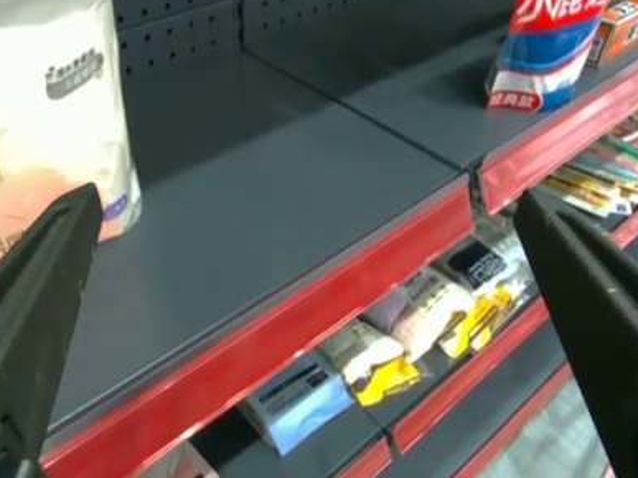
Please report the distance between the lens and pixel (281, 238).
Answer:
About 372 mm.
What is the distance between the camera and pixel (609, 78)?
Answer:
About 552 mm.
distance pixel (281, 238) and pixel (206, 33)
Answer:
About 296 mm.
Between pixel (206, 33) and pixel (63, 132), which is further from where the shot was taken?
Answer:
Pixel (206, 33).
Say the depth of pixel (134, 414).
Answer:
About 290 mm.
